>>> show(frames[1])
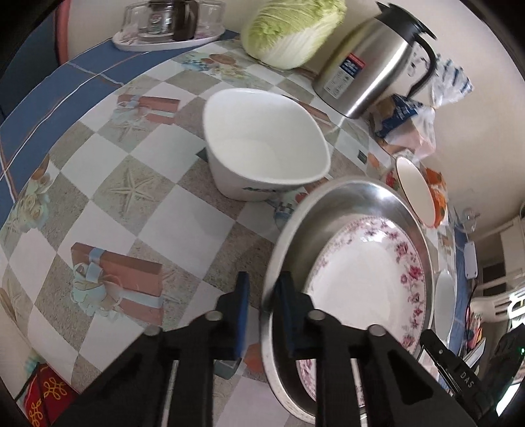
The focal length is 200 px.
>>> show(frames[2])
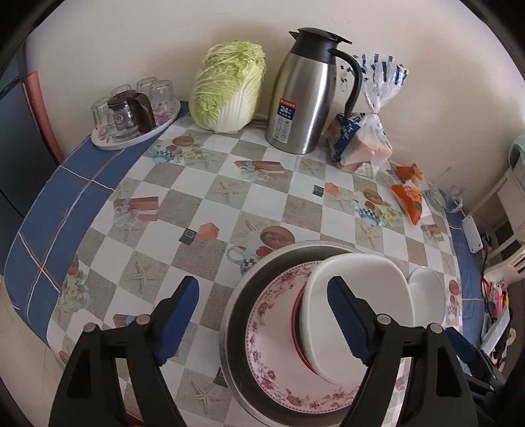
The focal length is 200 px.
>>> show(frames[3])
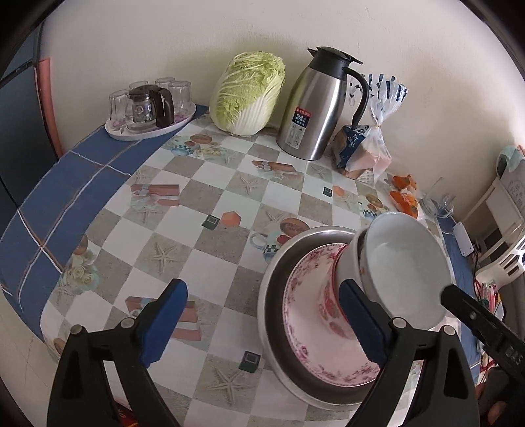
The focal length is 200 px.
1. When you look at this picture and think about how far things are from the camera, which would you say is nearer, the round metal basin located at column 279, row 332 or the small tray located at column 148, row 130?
The round metal basin is nearer the lens.
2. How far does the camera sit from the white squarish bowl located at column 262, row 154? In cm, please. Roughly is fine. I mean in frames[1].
That's 22 centimetres.
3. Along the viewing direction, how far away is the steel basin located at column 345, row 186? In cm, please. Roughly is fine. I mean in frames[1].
About 16 centimetres from the camera.
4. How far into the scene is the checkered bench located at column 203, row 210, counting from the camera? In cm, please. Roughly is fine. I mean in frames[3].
Depth: 31 centimetres.
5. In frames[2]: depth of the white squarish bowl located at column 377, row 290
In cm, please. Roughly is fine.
17 centimetres.
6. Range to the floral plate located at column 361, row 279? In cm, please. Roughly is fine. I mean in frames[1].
About 17 centimetres.
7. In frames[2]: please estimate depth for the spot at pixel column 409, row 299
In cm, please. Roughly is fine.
14 centimetres or so.
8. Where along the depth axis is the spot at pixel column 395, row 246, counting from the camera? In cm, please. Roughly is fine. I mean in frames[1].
Maybe 18 centimetres.
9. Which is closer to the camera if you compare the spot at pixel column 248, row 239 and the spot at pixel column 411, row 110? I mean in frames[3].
The spot at pixel column 248, row 239 is closer to the camera.
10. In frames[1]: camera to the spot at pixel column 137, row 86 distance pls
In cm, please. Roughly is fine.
Roughly 19 centimetres.
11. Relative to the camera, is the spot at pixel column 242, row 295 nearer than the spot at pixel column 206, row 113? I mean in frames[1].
Yes
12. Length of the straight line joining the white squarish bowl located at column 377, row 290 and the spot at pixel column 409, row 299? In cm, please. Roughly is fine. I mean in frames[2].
Close to 4 centimetres.
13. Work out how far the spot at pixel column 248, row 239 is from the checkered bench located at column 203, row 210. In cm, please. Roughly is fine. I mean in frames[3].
Straight line: 8 centimetres.
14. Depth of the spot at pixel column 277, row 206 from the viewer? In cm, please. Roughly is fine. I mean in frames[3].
About 35 centimetres.
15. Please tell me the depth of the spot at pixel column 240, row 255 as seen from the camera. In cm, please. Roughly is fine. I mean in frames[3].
The spot at pixel column 240, row 255 sits about 28 centimetres away.
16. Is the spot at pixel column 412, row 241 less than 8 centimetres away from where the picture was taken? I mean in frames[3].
No
